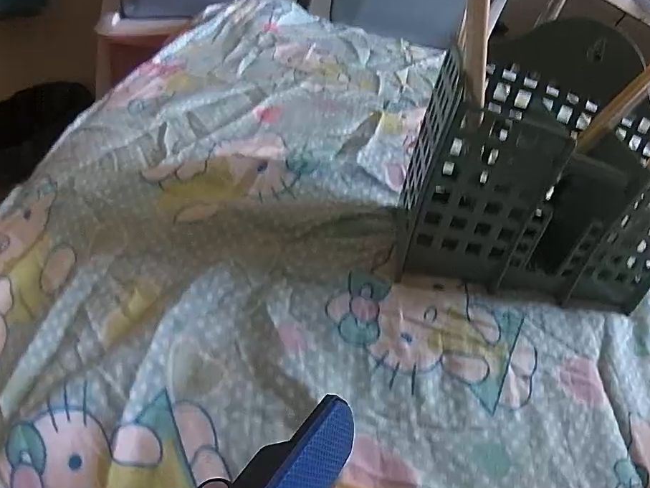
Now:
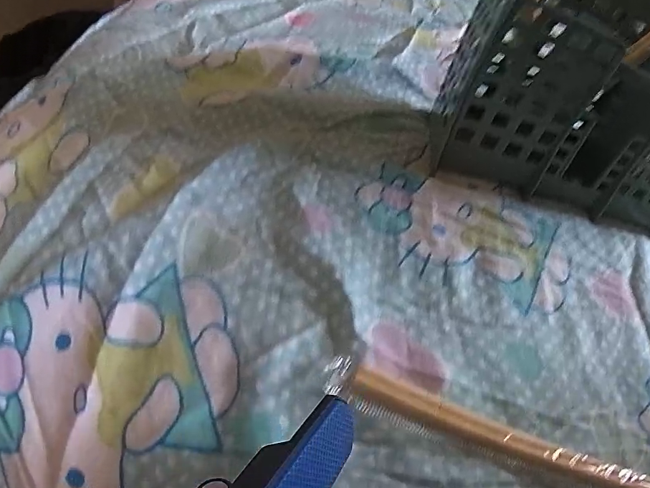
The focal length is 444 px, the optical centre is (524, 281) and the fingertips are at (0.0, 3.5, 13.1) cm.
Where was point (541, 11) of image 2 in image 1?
[484, 117]
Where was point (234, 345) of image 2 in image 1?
[225, 464]
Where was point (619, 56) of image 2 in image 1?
[569, 148]
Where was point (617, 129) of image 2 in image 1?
[576, 216]
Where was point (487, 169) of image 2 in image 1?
[451, 268]
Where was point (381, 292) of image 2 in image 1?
[354, 406]
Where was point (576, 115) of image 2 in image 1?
[533, 208]
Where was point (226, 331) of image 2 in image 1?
[217, 452]
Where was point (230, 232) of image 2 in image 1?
[212, 355]
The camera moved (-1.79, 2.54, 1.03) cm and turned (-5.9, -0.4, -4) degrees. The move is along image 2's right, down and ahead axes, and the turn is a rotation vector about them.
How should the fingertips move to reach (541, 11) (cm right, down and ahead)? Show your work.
In image 1: (484, 117)
Lens distortion: too large to triangulate
Depth by eye ≈ 16.9 cm
Right of the camera ≈ 0.7 cm
Down from the camera ≈ -11.9 cm
Offset = (right, down, depth) − fingertips = (0.7, -11.9, 16.9) − (0.0, 3.5, 13.1) = (0.7, -15.4, 3.8) cm
Between the fingers? no
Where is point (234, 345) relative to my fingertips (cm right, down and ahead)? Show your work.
In image 1: (225, 464)
Lens distortion: too large to triangulate
Depth by eye ≈ 12.2 cm
Right of the camera ≈ -9.5 cm
Down from the camera ≈ 2.1 cm
Offset = (right, down, depth) − fingertips = (-9.5, 2.1, 12.2) − (0.0, 3.5, 13.1) = (-9.5, -1.4, -0.9) cm
Between the fingers? no
